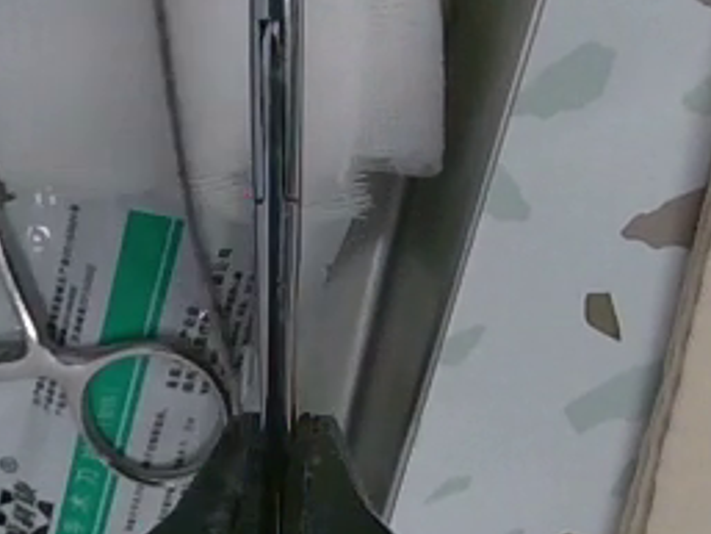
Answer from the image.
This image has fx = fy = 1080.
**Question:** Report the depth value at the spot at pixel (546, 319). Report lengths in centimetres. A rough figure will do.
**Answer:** 18

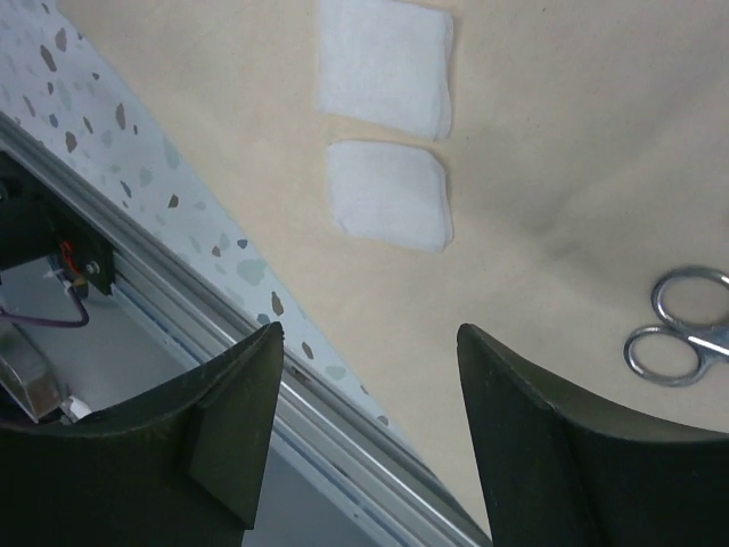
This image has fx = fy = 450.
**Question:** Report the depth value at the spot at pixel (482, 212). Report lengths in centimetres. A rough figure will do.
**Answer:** 19

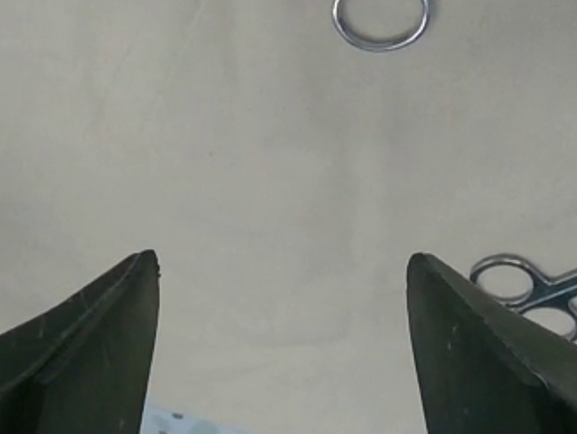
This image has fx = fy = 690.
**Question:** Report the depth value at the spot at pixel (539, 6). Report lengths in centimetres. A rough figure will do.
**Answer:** 19

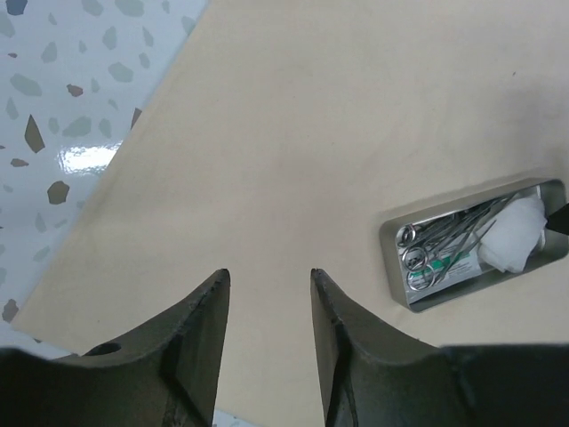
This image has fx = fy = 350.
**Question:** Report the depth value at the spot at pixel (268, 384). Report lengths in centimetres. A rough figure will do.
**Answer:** 33

